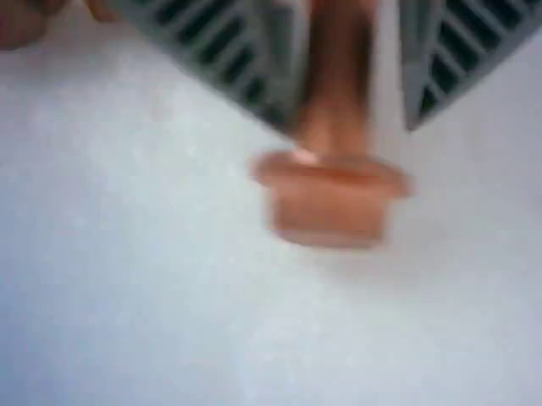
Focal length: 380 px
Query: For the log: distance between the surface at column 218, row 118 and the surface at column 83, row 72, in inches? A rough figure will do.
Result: about 2 in
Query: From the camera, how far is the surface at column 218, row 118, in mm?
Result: about 147 mm
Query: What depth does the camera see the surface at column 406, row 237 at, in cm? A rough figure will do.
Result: about 15 cm
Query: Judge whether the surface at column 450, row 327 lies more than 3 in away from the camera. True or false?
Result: true
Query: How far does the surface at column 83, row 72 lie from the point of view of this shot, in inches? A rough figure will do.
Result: about 6 in
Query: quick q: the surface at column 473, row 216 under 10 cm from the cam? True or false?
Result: false
